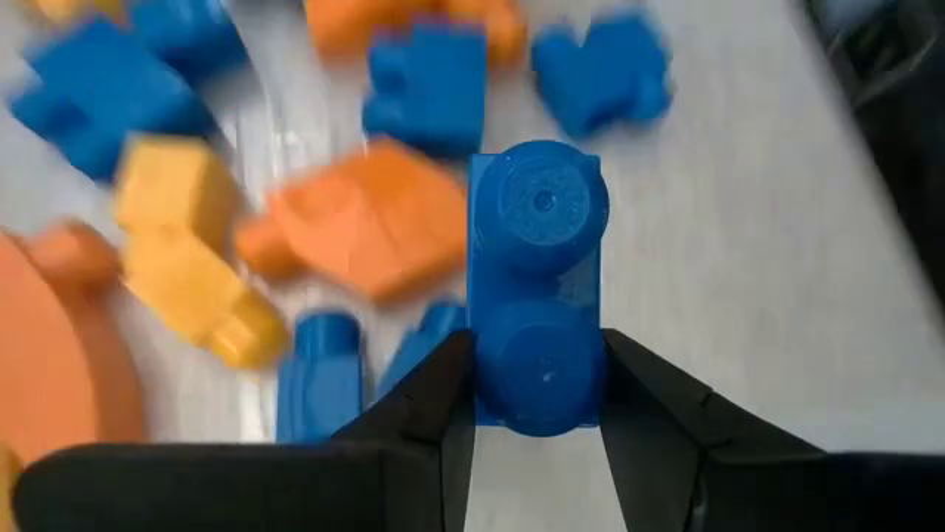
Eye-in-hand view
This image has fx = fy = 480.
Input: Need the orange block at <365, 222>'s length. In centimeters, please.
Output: Estimated 9.1 cm.
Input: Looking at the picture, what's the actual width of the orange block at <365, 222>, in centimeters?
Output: Around 6.5 cm, I'd say.
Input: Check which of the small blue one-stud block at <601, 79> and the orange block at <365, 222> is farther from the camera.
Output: The farther one is the small blue one-stud block.
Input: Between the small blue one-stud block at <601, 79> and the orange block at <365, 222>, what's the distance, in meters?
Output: Looks like 0.141 m.
